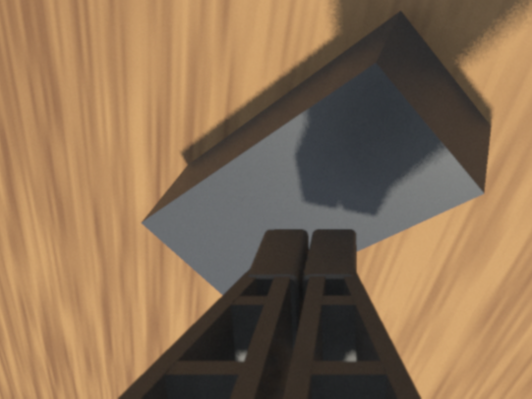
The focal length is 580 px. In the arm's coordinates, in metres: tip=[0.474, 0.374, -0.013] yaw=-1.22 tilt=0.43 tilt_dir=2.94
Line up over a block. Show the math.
Block: at (332, 158)
Spot straight below the gripper: (339, 199)
Offset right in the picture ≈ -0.001 m
Offset up in the picture ≈ 0.011 m
Picture right, in the arm's axes = (cos(yaw), sin(yaw)) = (cos(-1.22), sin(-1.22)) = (0.344, -0.939)
Picture up, in the arm's axes = (-sin(yaw), cos(yaw)) = (0.939, 0.344)
Move = offset right * picture right + offset up * picture up = -0.001 * (0.344, -0.939) + 0.011 * (0.939, 0.344) = (0.010, 0.005) m
New position = tip + move = (0.474, 0.374) + (0.010, 0.005) = (0.484, 0.379) m
Length of the move = sqrt(0.010^2 + 0.005^2) = 0.011 m
Lined up to begin with (within 0.02 m)? 0.011 < 0.02, so yes
